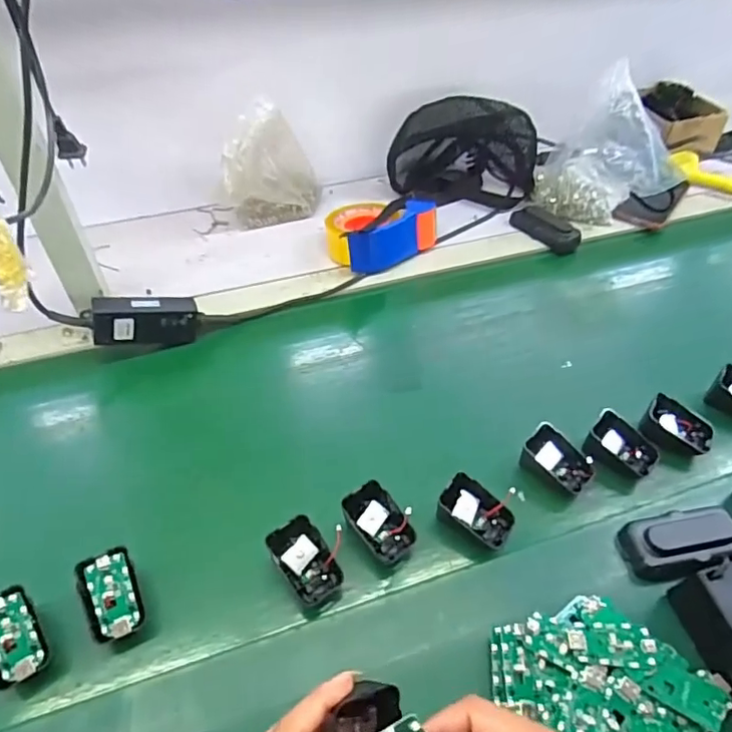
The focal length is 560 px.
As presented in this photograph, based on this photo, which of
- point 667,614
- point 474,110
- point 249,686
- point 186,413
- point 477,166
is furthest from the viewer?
point 477,166

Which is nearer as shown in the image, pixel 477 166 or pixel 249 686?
pixel 249 686

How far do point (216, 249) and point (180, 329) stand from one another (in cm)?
22.0

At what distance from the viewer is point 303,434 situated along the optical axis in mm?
684

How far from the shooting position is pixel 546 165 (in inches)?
36.40

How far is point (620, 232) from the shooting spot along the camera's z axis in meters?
0.88

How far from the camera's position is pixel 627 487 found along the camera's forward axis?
568mm

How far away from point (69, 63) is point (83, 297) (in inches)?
14.54

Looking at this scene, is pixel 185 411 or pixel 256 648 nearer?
pixel 256 648

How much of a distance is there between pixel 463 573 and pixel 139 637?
281mm

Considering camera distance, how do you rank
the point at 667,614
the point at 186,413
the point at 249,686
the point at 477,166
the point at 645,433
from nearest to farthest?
the point at 249,686 < the point at 667,614 < the point at 645,433 < the point at 186,413 < the point at 477,166

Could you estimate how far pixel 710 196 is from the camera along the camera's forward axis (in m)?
0.94

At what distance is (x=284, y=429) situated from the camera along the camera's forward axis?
0.69m

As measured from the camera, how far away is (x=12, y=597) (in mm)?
448

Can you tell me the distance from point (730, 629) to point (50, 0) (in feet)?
3.32

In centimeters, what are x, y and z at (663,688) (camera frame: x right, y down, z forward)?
(22.7, 24.6, 42.5)

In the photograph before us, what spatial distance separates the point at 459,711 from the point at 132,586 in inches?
11.62

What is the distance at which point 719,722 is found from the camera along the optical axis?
0.41 metres

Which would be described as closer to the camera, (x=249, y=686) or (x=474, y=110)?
(x=249, y=686)

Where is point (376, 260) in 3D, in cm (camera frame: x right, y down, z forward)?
(1.5, -14.9, 78.2)

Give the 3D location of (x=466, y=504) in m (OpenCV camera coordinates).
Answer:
(0.095, 0.131, 0.525)

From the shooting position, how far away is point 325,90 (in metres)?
1.00

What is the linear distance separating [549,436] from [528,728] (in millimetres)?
311
